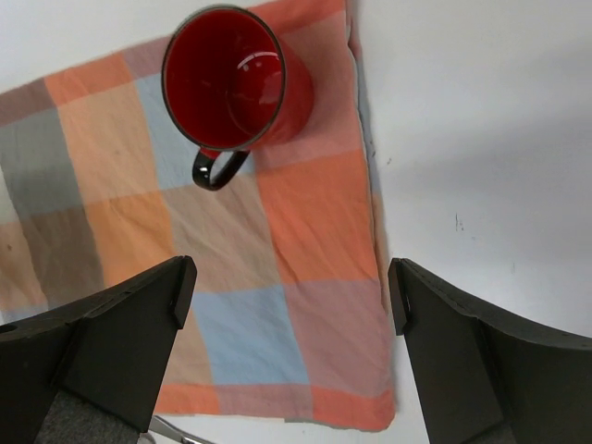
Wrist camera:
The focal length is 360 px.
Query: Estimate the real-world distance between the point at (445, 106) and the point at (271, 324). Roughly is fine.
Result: 24 cm.
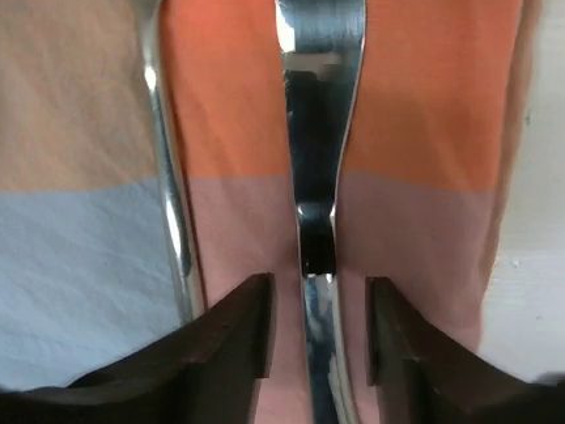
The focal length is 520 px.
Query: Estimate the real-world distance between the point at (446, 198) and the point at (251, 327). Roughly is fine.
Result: 6 cm.
